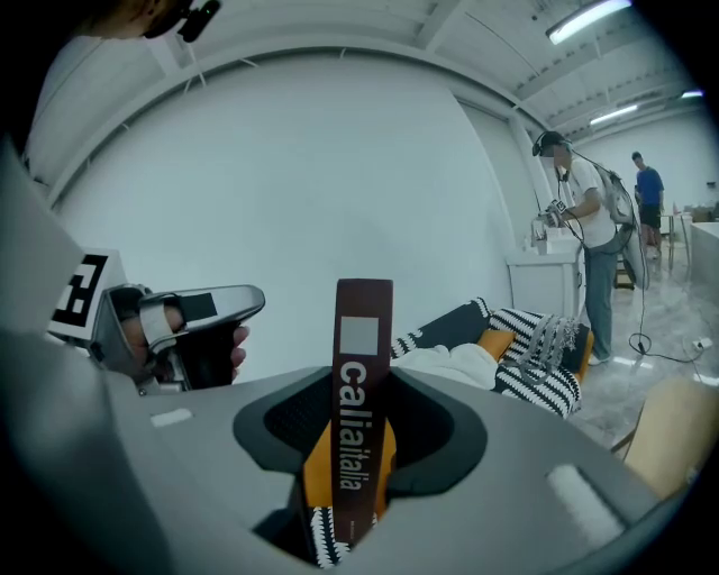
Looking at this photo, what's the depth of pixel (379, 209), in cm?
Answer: ~77.4 centimetres
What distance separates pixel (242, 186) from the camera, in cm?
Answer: ~60.8 centimetres
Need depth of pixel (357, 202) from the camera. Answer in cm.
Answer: ~74.7 centimetres
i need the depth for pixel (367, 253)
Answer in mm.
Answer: ~768 millimetres
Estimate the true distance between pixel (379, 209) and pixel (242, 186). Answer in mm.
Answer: ~645 millimetres
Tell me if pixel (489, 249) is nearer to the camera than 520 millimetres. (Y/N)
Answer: N
